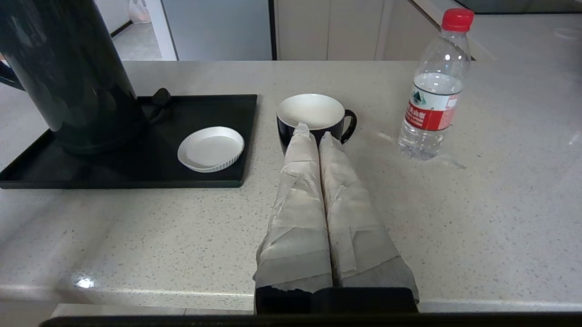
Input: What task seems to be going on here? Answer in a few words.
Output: Reaching for or handling a mug
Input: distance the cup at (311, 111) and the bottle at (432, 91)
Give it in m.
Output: 0.157 m
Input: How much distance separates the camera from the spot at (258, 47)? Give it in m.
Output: 1.841 m
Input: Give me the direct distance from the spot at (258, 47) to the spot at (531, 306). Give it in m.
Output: 1.835 m
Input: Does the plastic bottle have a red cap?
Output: Yes, it does.
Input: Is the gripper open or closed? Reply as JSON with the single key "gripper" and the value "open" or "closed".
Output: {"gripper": "closed"}
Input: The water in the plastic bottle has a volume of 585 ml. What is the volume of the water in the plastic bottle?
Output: The water in the plastic bottle has a volume of 585 ml.
